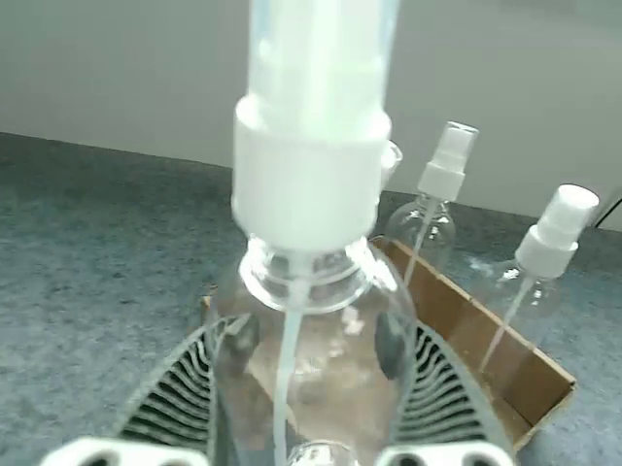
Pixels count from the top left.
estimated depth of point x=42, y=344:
247 mm
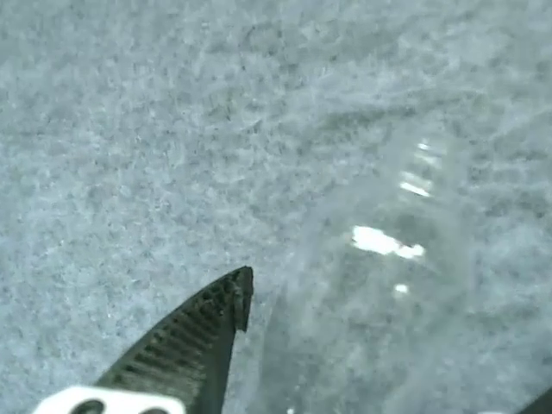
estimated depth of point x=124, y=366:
86 mm
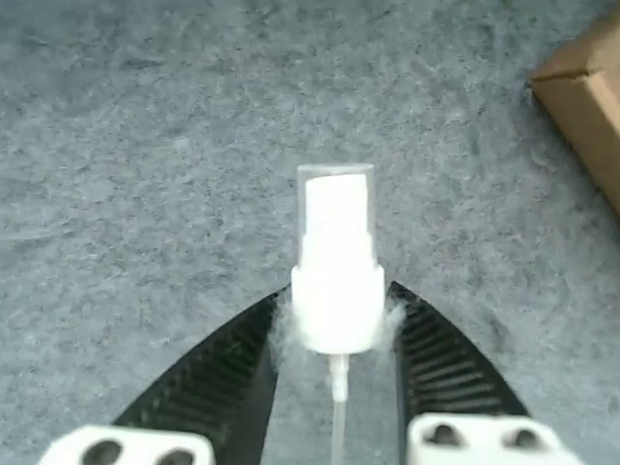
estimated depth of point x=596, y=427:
235 mm
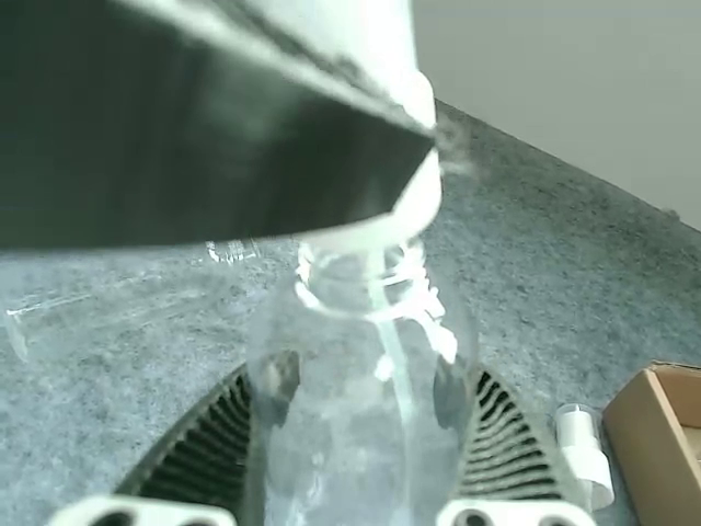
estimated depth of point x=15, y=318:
226 mm
